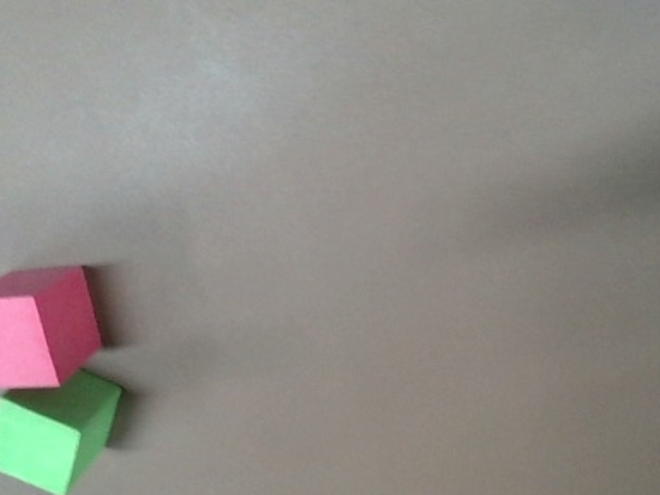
### Checking: how far is pixel [393, 422] from my camera right now?
roughly 433 mm

### What depth does the camera see pixel [453, 204] at?
roughly 386 mm

### Need depth of pixel [150, 173] from the camera.
roughly 413 mm

### Give me the range from the camera to pixel [455, 172].
roughly 381 mm

